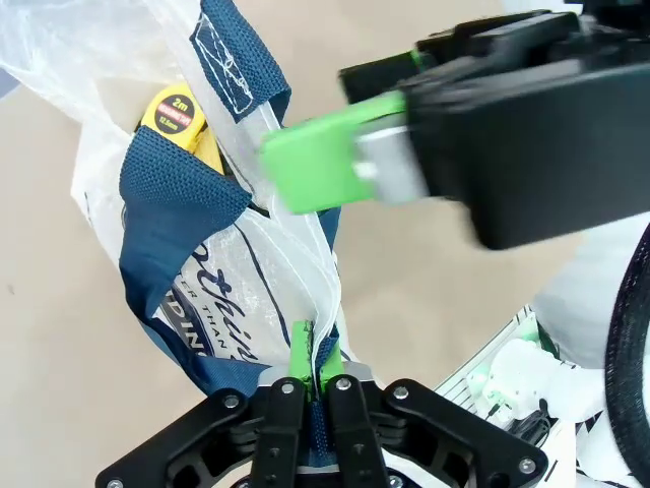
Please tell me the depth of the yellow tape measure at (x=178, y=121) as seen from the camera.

~0.316 meters

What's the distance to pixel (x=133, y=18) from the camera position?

~0.295 meters

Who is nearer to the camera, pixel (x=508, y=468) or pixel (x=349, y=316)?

Pixel (x=508, y=468)

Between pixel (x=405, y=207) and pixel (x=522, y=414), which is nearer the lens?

Pixel (x=405, y=207)

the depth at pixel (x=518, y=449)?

~0.075 meters

